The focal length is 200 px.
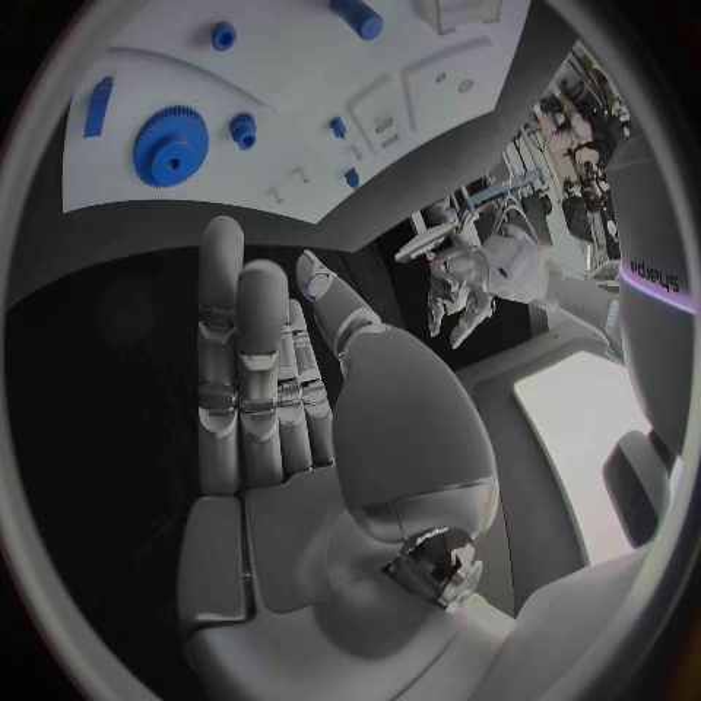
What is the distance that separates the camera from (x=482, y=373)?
234.8 cm

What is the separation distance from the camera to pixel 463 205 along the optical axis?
1.09m

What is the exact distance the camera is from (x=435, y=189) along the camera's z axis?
48.0cm

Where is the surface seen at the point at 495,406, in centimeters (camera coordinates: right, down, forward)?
(167.4, 50.0, 177.1)

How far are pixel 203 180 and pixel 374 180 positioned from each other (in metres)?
0.30

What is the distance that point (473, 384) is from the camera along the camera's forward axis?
89.31 inches

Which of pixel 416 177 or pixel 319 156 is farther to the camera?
pixel 416 177

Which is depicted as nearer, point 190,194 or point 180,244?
point 190,194

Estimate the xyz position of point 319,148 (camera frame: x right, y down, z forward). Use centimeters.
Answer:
(-3.1, -19.5, 18.8)

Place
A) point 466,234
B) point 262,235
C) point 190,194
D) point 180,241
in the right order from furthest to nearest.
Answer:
point 466,234 > point 262,235 > point 180,241 > point 190,194

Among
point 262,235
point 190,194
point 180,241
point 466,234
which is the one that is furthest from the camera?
point 466,234

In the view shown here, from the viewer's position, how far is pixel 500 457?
1.29 meters

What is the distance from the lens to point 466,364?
106.99 inches

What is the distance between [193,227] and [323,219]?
0.904 feet

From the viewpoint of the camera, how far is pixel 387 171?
31.4 centimetres

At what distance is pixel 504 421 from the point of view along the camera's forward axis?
1.56 m

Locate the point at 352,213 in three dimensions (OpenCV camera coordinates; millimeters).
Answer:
(19, -268, 439)

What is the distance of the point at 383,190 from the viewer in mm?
385

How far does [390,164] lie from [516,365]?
2893 millimetres

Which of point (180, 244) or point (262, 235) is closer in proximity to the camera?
point (180, 244)

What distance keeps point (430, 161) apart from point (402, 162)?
8.4 centimetres

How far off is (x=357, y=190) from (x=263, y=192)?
0.20 meters

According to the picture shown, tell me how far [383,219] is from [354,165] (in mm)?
362
